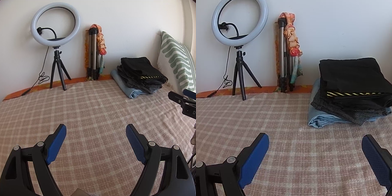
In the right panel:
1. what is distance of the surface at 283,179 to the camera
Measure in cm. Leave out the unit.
21.8
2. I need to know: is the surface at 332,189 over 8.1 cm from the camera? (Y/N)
Y
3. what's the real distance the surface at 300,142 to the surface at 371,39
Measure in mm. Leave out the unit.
498
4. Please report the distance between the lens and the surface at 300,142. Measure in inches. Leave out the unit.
11.7
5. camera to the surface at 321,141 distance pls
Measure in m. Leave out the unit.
0.294
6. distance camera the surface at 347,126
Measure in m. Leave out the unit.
0.326
